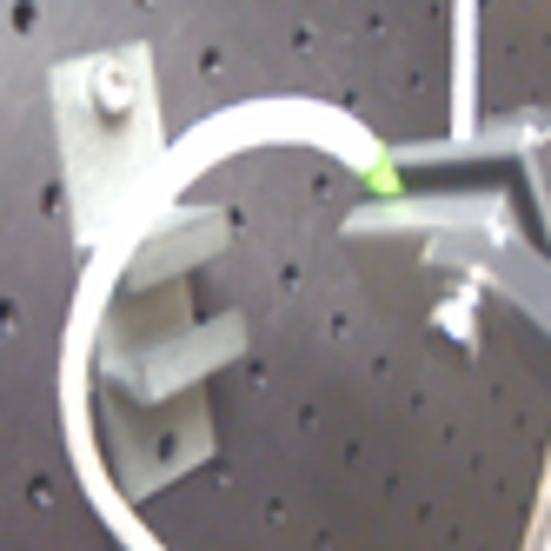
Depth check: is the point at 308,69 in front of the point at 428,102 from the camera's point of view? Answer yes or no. Yes.
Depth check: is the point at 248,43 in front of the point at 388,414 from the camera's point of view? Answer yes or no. Yes.
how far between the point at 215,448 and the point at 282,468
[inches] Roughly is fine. 1 in.
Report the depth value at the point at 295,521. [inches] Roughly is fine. 9 in.
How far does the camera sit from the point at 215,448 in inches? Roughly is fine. 8 in.
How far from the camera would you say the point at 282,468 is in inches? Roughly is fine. 9 in.
